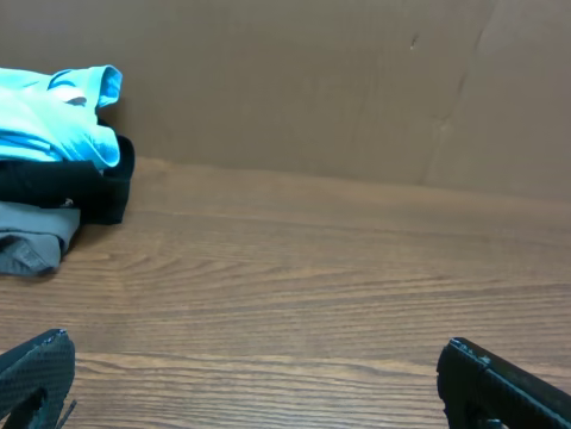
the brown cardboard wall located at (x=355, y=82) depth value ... 57.3 cm
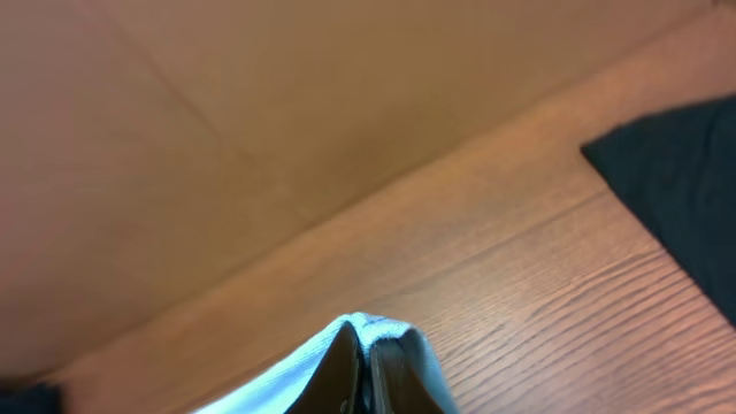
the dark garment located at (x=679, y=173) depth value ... 42.1 cm
